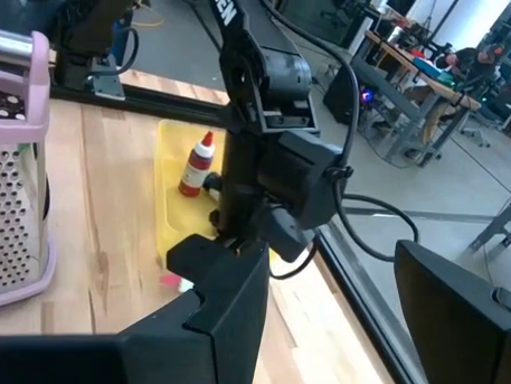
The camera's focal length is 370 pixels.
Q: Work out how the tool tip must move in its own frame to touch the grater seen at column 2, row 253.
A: 28.1 centimeters to the left; 10.4 centimeters down; 18.8 centimeters forward
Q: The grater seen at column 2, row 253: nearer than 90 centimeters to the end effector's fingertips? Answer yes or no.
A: Yes
